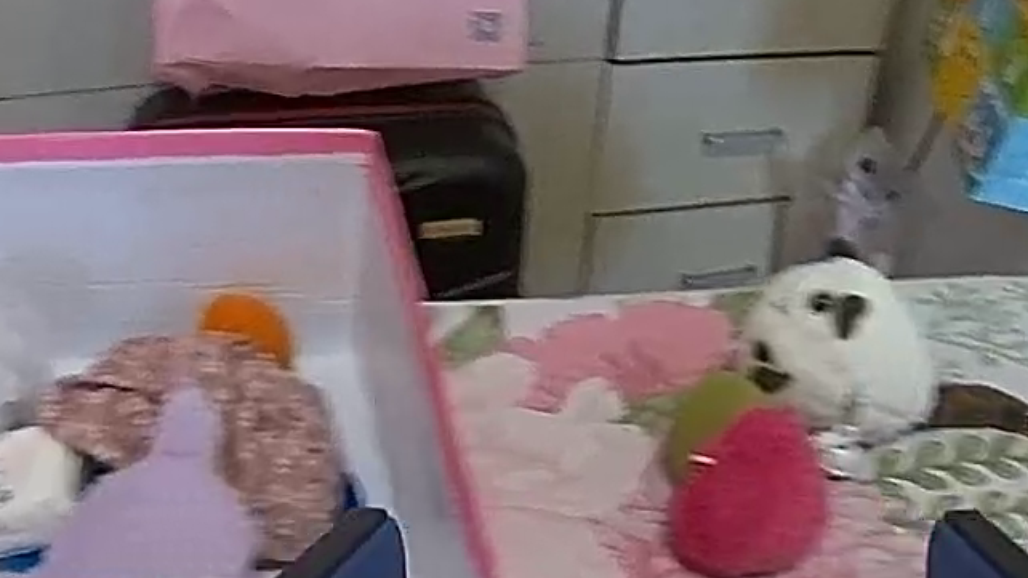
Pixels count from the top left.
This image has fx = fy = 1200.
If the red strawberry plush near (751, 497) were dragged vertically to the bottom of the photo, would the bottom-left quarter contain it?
No.
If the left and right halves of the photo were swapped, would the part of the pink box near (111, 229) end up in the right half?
Yes.
